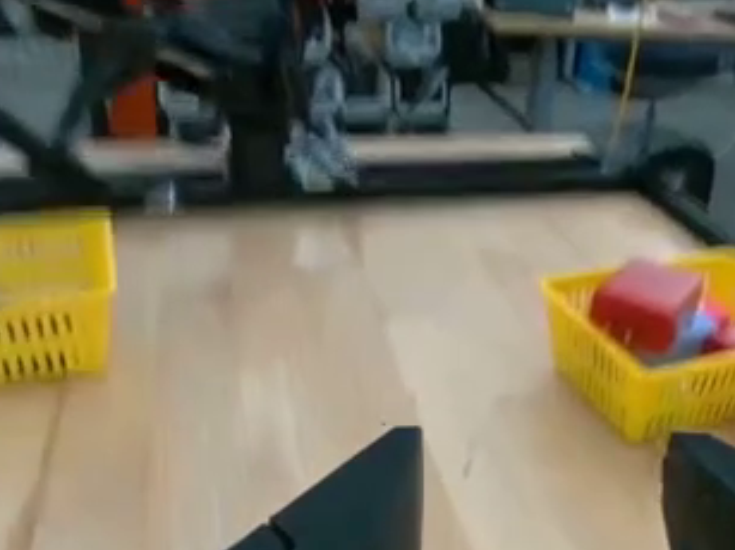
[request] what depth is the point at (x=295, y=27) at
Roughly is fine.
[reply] about 64 cm
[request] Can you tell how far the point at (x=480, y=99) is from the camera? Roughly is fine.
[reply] about 380 cm
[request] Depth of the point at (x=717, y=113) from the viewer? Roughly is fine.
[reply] about 389 cm
